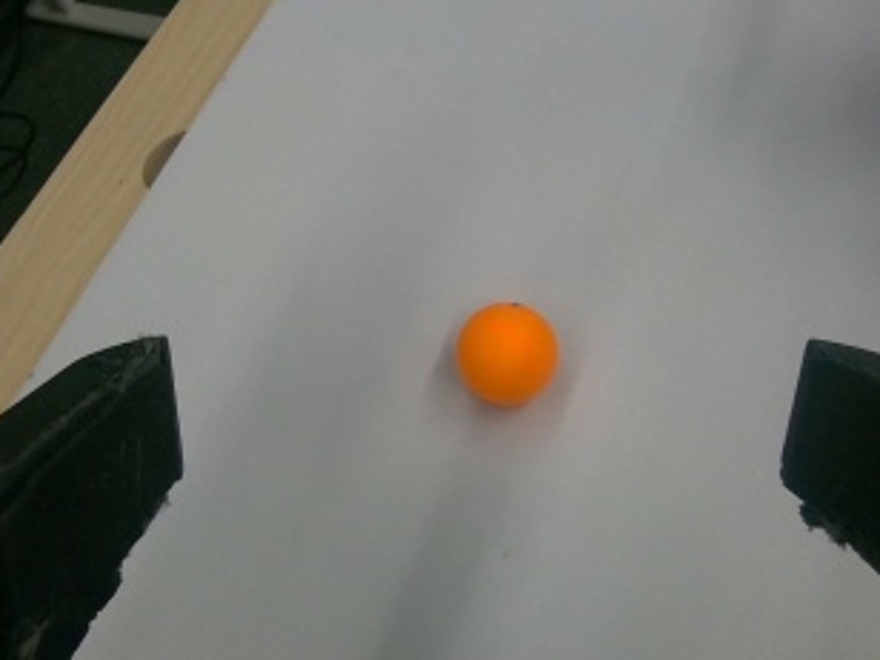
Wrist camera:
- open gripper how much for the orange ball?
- My estimate is 1.6in.
